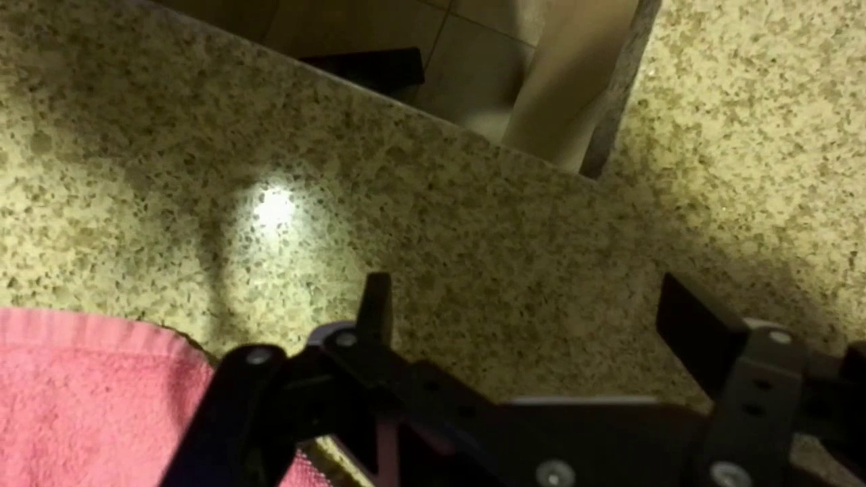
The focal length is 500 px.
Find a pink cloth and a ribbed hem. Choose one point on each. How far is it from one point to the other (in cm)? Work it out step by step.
Pink cloth: at (106, 376), depth ≈ 17.6 cm
Ribbed hem: at (52, 329), depth ≈ 17.7 cm
Offset across the image ≈ 2.6 cm
Depth offset = 17.7 - 17.6 = 0.1 cm
Distance = √(offset across the image² + depth offset²) = √(2.6² + 0.1²) = 2.6 cm
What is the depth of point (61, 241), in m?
0.196
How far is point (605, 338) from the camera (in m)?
0.213
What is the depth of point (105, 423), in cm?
18.5
